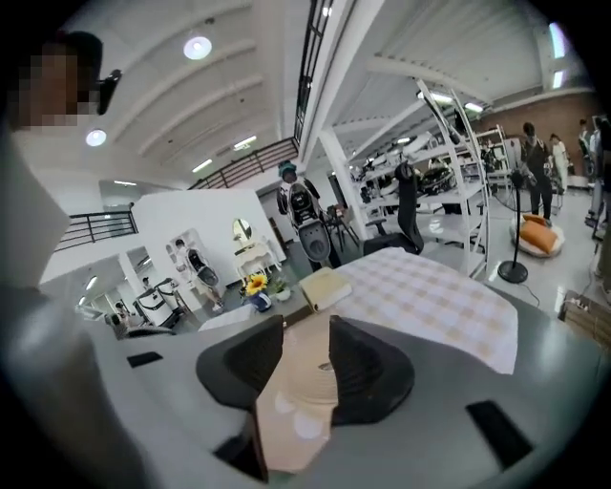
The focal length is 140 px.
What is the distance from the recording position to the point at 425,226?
4.823ft

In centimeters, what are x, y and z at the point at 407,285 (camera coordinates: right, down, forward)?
(32.3, 12.8, 40.8)

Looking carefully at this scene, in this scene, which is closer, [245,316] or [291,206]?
[245,316]

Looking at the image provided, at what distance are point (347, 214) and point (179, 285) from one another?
13.434 ft

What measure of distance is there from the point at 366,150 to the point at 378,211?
73.45 inches

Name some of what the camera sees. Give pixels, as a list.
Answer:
- box (317,387)

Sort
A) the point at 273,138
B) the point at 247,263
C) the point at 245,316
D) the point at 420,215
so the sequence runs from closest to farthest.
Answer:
the point at 245,316 → the point at 420,215 → the point at 247,263 → the point at 273,138

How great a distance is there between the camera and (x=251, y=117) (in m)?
4.395

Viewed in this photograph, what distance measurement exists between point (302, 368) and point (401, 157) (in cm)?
184.4

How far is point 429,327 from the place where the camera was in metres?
0.248

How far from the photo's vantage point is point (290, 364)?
0.316 m

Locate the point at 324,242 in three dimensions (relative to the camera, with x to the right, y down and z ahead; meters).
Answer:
(0.178, -0.037, 1.543)

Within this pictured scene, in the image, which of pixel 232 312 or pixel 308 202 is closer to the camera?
pixel 232 312

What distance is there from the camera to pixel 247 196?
10.206ft

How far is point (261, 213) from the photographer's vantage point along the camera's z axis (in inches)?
127.42

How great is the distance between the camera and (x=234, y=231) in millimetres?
3148

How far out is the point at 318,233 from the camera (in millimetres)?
1573

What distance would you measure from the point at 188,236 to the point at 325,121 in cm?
370.2
